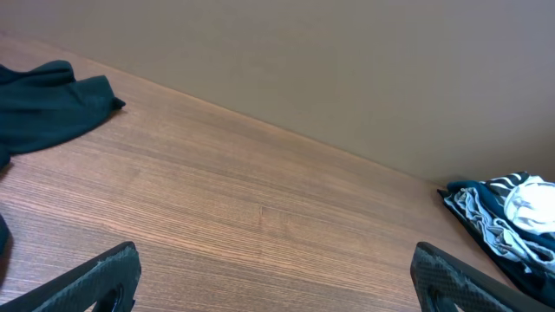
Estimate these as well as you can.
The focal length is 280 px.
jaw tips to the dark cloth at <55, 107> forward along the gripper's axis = 28.6 centimetres
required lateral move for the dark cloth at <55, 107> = left
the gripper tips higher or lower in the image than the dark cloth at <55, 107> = lower
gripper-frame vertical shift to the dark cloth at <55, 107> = down by 3.0 centimetres
